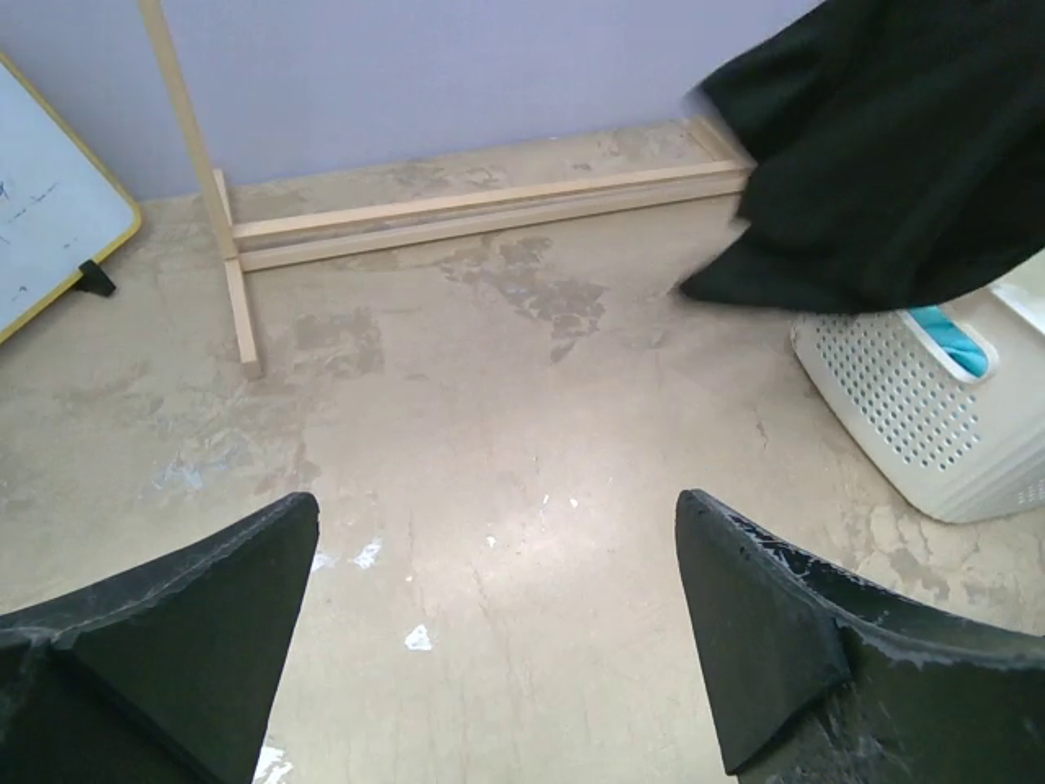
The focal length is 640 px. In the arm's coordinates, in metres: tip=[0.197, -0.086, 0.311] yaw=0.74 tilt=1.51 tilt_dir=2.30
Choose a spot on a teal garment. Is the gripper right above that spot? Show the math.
Teal garment: at (959, 347)
Where the gripper would land: (459, 749)
Offset right in the picture ~ 0.324 m
Offset up in the picture ~ 0.223 m
Picture right, in the arm's axes = (cos(yaw), sin(yaw)) = (cos(0.74), sin(0.74)) = (0.738, 0.674)
Picture up, in the arm's axes = (-sin(yaw), cos(yaw)) = (-0.674, 0.738)
Move = offset right * picture right + offset up * picture up = 0.324 * (0.738, 0.674) + 0.223 * (-0.674, 0.738) = (0.089, 0.383) m
New position = tip + move = (0.197, -0.086) + (0.089, 0.383) = (0.286, 0.297) m
Length of the move = sqrt(0.089**2 + 0.383**2) = 0.393 m
Lined up (within 0.02 m)? 0.393 >= 0.02, so no
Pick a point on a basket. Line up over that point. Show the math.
Basket: at (952, 436)
Where the gripper would land: (459, 749)
Offset right in the picture ~ 0.343 m
Offset up in the picture ~ 0.189 m
Picture right, in the arm's axes = (cos(yaw), sin(yaw)) = (cos(0.74), sin(0.74)) = (0.738, 0.674)
Picture up, in the arm's axes = (-sin(yaw), cos(yaw)) = (-0.674, 0.738)
Move = offset right * picture right + offset up * picture up = 0.343 * (0.738, 0.674) + 0.189 * (-0.674, 0.738) = (0.126, 0.371) m
New position = tip + move = (0.197, -0.086) + (0.126, 0.371) = (0.323, 0.285) m
Length of the move = sqrt(0.126**2 + 0.371**2) = 0.392 m
Lined up before the move (within 0.02 m)? 0.392 >= 0.02, so no
